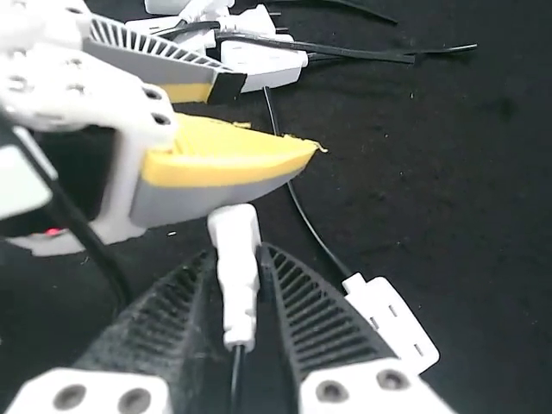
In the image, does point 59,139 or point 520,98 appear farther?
point 520,98

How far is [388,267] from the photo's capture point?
23.2 centimetres

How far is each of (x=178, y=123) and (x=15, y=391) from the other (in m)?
0.170

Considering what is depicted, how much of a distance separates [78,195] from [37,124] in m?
0.021

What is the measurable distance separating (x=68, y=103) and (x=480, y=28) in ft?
1.096

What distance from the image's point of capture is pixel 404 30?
0.308 meters

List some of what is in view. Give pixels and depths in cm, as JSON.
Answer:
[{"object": "white two-prong plug", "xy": [237, 251], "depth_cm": 11.9}, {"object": "white outlet socket", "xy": [391, 321], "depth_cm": 19.9}]

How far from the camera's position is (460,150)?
0.268 meters

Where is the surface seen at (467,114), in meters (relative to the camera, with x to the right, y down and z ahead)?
(0.140, -0.062, 0.281)

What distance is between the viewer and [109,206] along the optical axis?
0.111m

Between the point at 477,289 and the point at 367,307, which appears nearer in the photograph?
the point at 367,307

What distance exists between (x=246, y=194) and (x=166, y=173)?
0.093ft

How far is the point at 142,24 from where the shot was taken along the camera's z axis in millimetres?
262

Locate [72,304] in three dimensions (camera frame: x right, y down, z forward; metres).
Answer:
(-0.105, 0.054, 0.208)

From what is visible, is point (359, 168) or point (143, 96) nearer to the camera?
point (143, 96)

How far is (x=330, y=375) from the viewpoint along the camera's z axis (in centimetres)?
7.6

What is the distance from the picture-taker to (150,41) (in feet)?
0.473

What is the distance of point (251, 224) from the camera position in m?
0.125
